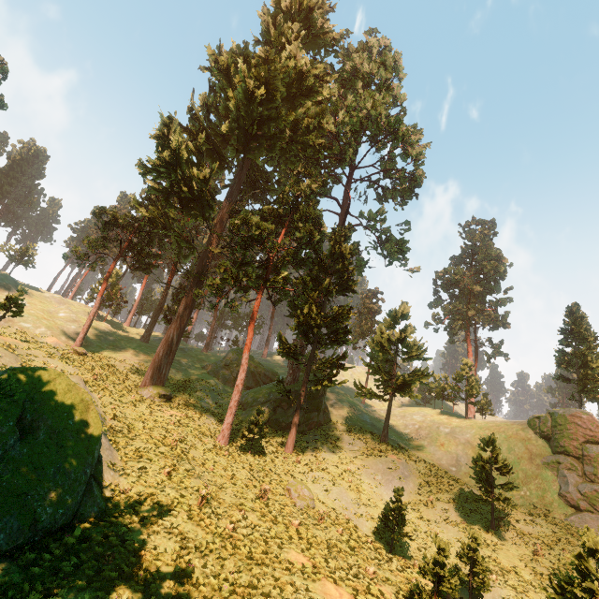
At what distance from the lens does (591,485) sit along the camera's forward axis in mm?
26766

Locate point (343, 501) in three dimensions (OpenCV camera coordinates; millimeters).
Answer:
(3182, 14437, 21438)

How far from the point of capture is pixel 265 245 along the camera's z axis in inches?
1174

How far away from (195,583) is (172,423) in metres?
13.3

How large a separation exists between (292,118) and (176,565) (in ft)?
118

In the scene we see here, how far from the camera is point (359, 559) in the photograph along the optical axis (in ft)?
50.6

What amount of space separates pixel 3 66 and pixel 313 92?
117 feet

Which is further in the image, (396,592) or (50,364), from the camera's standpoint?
(50,364)

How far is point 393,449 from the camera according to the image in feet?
104

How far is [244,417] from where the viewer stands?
31.6m

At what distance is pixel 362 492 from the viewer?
76.7 ft

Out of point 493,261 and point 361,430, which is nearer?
point 361,430

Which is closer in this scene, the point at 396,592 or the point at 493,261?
the point at 396,592

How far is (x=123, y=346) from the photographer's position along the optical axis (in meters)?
38.1

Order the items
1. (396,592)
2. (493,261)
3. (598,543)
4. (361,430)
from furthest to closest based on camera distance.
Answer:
(493,261)
(361,430)
(396,592)
(598,543)

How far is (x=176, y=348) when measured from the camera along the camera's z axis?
29.5 m

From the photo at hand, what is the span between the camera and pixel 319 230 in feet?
104

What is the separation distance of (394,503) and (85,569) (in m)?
16.8

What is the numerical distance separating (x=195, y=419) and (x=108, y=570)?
661 inches

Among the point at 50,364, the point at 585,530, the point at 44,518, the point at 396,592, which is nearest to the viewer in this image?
the point at 44,518

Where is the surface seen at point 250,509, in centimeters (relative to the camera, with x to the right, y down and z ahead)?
(-260, 1110, 1583)

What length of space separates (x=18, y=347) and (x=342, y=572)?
23.0m

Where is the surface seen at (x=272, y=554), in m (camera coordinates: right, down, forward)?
(-1.15, 11.02, 12.95)
